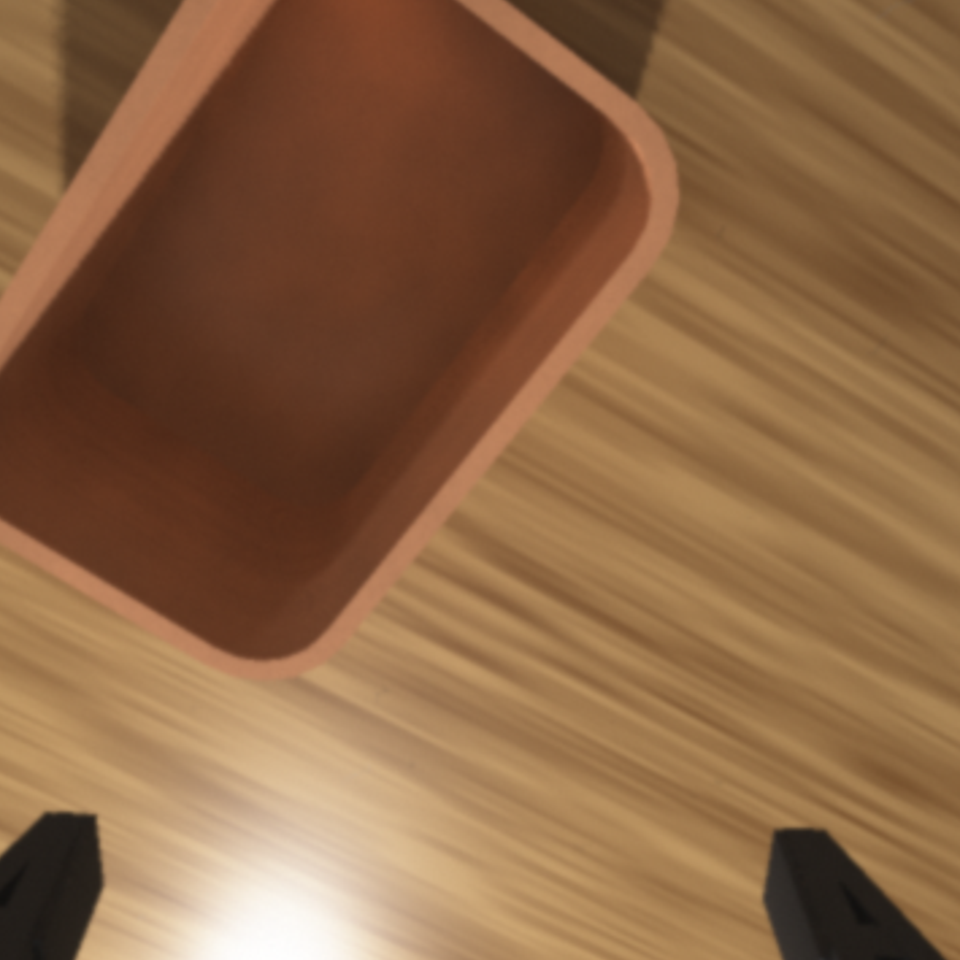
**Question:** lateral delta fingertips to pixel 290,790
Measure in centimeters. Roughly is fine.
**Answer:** Close to 3 centimeters left.

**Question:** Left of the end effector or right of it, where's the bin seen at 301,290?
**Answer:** Going by the photo, left.

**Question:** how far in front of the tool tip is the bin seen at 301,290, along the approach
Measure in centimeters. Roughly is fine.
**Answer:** Approximately 9 centimeters.

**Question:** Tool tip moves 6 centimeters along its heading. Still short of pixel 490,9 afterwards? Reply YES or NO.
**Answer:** NO.

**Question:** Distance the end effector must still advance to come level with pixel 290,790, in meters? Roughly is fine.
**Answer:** About 0.09 meters along the axis.

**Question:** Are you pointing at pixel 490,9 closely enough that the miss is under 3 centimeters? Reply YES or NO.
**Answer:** NO.

